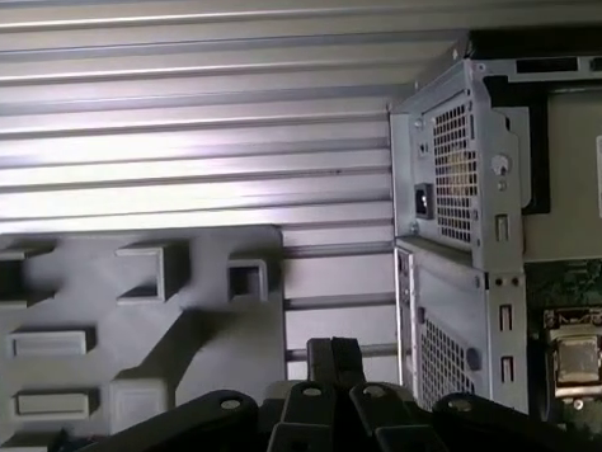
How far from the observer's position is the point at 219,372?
1.245ft

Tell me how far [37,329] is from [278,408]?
31.7 centimetres

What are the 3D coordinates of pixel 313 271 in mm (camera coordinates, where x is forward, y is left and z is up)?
(383, -9, -34)

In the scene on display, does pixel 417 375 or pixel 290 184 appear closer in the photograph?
pixel 417 375

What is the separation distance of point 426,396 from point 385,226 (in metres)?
0.126

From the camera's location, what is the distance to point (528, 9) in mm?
373

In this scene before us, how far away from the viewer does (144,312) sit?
0.373 meters

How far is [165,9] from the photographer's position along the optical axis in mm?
366

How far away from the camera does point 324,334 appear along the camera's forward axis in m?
0.386

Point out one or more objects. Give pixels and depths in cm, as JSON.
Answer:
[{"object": "tray", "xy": [215, 324], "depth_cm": 37.7}]

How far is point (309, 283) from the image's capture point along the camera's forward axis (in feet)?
1.258

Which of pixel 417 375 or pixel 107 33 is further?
pixel 107 33

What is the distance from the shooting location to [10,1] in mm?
363

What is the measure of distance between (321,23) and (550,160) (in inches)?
8.35

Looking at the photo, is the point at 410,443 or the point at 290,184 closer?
the point at 410,443

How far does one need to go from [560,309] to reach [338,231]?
0.572 ft

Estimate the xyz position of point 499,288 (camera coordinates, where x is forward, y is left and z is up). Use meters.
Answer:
(0.213, -0.083, -0.026)

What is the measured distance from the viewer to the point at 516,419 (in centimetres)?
10.9
